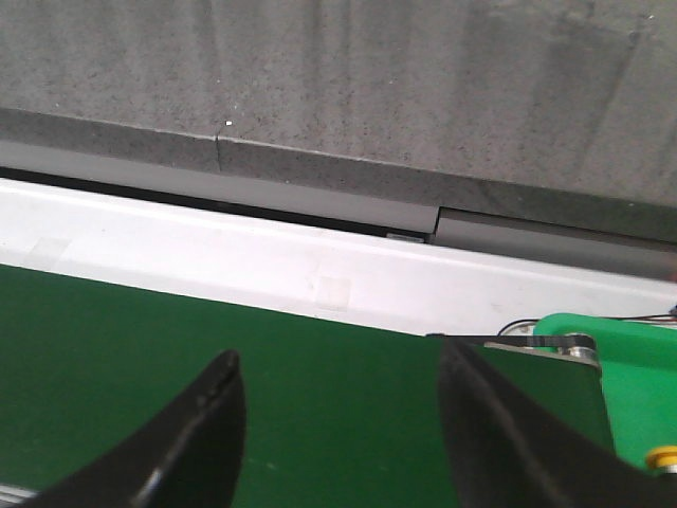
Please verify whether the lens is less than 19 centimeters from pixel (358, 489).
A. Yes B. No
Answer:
B
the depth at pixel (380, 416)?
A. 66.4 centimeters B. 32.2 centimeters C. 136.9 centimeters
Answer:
B
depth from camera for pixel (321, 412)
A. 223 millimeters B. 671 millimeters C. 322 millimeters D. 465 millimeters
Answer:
C
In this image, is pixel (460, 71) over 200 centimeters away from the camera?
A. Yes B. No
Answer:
B
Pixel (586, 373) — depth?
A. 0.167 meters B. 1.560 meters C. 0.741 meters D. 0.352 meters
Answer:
D
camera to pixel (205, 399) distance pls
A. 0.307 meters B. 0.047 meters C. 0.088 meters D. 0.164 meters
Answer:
C
